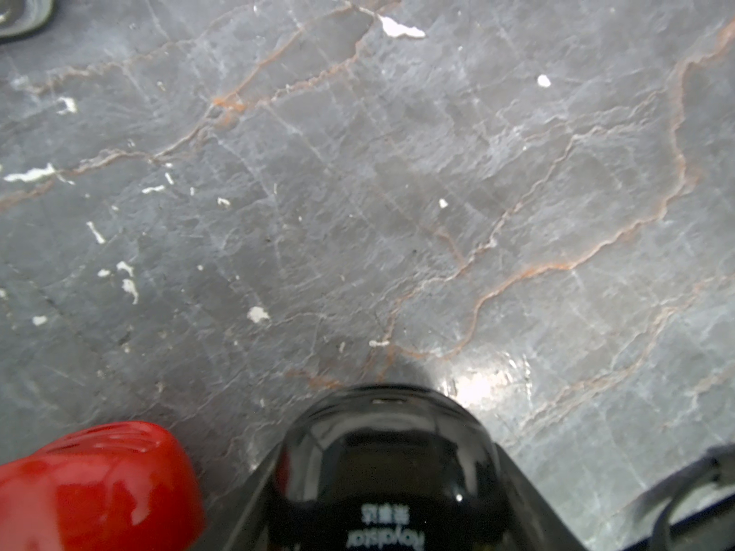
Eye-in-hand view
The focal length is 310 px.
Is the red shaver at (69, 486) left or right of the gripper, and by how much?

0.070 metres left

